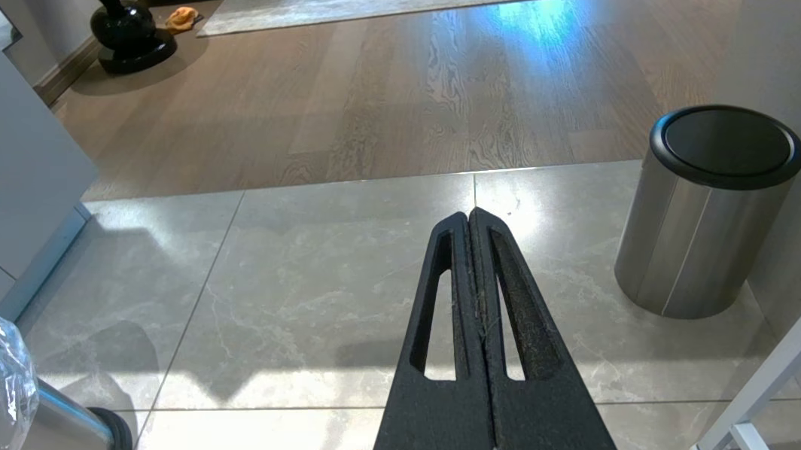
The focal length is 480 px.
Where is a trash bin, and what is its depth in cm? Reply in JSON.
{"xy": [724, 156], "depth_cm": 68.6}
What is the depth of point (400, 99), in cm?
139.6
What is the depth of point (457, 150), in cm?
121.6
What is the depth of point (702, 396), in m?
0.74
